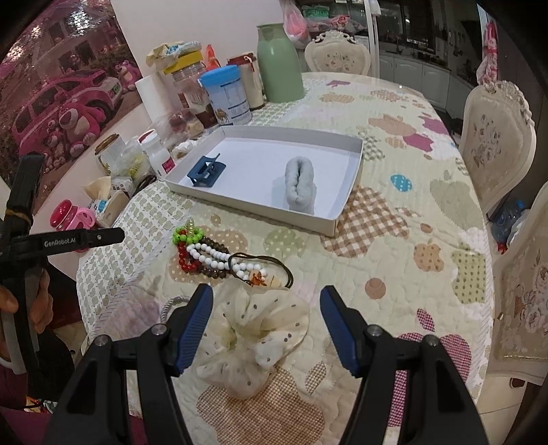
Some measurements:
How much extra distance from the camera does the blue-lidded tin at [226, 96] have compared with the cream dotted scrunchie at [253, 339]? Give it in centimeters. 25.7 centimetres
What depth does the camera see the white tray at [267, 207] at? Give it in centimeters. 27.2 centimetres
How far is the charm at [258, 279] from where the picture was taken? Give it in centimeters. 23.3 centimetres
Depth estimate for the grey scrunchie at [300, 181], please. Give it in centimeters. 26.6 centimetres
Work out how far the charm at [258, 279] is from the white tray at [267, 207]. Give it in centimeters. 9.5 centimetres
Is the distance from the camera to the green flask at [279, 65] greater than the distance to the point at [343, 353]? yep
Can you measure the grey scrunchie at [300, 181] to the green flask at [279, 65]? Give it in centimeters. 47.5 centimetres
